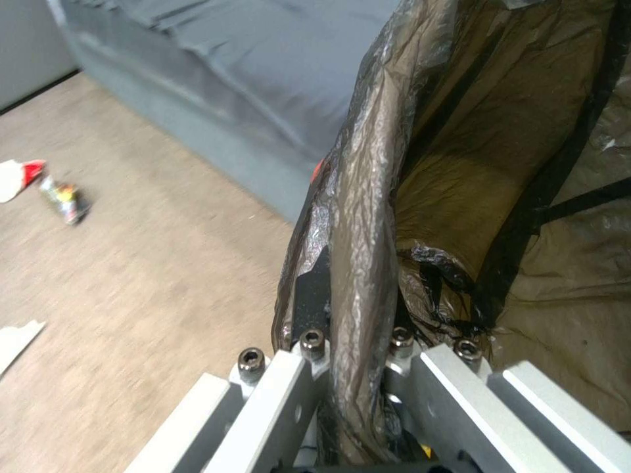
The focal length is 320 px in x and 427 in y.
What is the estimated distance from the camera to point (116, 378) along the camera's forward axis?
23.63 inches

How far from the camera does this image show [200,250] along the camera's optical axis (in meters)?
0.753

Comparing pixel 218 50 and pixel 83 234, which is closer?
pixel 218 50

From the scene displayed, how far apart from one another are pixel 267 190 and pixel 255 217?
2.68 inches

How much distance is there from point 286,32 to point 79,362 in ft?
2.048

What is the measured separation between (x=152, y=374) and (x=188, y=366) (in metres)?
0.069

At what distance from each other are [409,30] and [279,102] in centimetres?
46.5

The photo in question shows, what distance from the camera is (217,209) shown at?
2.693 ft

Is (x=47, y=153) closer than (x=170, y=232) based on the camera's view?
No

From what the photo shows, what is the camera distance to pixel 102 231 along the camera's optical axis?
2.671ft

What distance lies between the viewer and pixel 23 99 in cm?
124.0

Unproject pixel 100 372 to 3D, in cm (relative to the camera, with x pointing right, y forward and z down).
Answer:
(-41.1, 61.0, 19.0)

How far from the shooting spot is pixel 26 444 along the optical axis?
54.8 cm

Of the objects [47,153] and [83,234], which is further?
[47,153]

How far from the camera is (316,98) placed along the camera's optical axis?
1.679ft

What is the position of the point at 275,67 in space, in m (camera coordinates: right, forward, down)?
(-0.065, 0.530, -0.215)

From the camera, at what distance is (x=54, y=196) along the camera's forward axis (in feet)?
2.819
